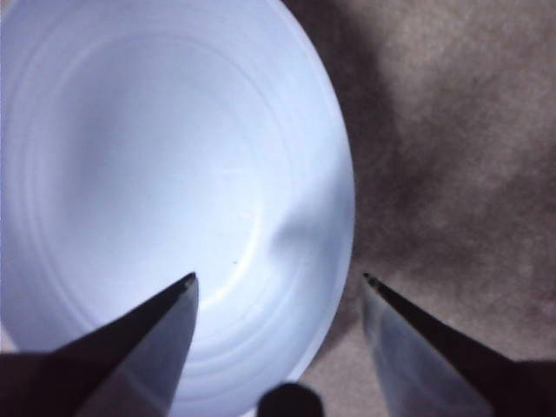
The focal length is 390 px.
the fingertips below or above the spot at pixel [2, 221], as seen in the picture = below
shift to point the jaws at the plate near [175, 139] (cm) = left 4.8, up 3.8
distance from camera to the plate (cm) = 17.1
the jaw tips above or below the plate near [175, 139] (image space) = below
